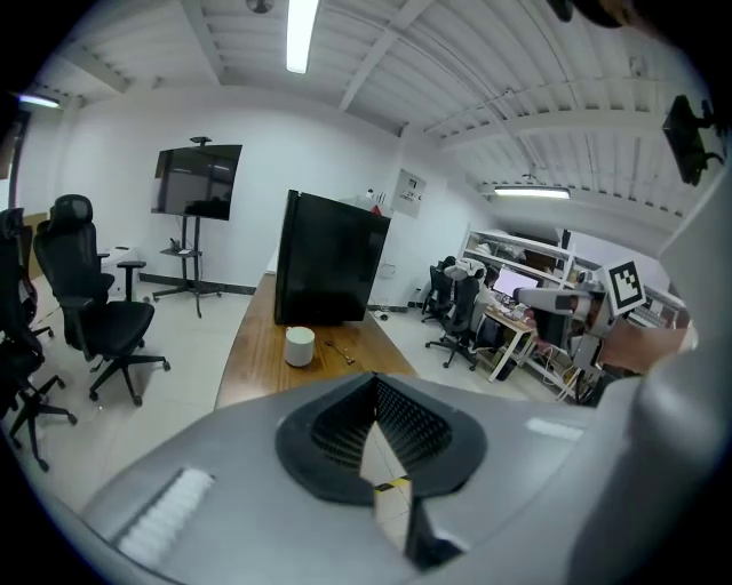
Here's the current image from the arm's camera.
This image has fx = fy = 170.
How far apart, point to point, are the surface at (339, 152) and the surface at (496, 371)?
3.25 meters
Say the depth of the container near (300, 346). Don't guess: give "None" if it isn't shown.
0.43 meters
